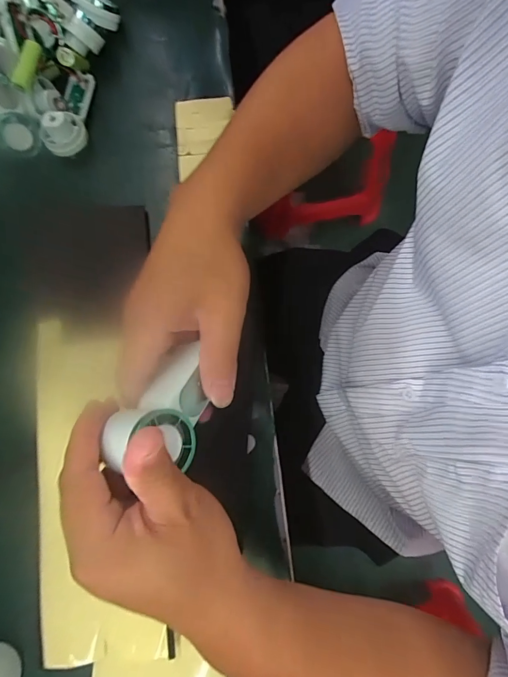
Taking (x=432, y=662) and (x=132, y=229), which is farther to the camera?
(x=132, y=229)

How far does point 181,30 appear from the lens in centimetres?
40.4

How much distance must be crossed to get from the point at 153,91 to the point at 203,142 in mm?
85

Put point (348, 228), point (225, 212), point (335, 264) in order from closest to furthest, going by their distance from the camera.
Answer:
1. point (225, 212)
2. point (335, 264)
3. point (348, 228)

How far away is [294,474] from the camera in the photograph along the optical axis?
1.593ft

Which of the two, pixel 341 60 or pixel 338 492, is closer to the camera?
pixel 341 60

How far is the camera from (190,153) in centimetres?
37.0

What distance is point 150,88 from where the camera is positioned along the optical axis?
0.395m

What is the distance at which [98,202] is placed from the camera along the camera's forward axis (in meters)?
0.359

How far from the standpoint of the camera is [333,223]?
1.051 m

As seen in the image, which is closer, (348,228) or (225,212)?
(225,212)

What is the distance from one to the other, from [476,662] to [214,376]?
24.0cm

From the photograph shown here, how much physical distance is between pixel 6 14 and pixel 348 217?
857mm

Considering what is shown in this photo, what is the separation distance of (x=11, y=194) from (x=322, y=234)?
2.807ft

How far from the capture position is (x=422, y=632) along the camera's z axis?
240 millimetres

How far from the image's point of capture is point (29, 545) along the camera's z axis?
1.080ft

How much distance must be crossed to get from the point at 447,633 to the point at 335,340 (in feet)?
0.826

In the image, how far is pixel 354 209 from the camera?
3.320ft

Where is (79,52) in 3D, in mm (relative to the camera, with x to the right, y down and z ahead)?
(-171, -280, 368)

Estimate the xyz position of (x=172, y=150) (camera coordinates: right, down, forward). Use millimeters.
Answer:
(-81, -185, 371)

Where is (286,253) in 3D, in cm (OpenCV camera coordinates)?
(5.2, -13.5, 59.6)

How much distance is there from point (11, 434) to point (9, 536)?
91mm

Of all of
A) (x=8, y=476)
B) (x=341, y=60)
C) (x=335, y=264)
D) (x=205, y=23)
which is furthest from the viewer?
(x=335, y=264)
